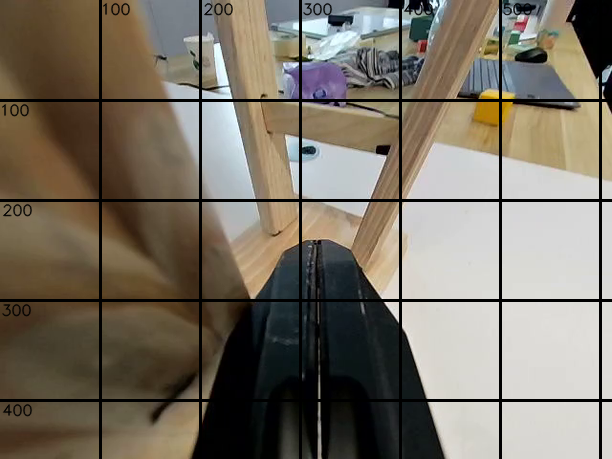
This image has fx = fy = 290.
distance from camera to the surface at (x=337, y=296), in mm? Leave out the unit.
66
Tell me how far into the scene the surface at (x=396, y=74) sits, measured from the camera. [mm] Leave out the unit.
684
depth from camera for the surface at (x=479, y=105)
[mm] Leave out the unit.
520
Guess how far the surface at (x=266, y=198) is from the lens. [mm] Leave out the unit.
248
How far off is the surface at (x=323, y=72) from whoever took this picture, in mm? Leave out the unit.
576
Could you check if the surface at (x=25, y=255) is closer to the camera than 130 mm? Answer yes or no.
yes
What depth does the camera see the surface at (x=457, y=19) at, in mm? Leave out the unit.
115
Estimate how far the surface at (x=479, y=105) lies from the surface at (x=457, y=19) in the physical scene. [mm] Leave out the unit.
491
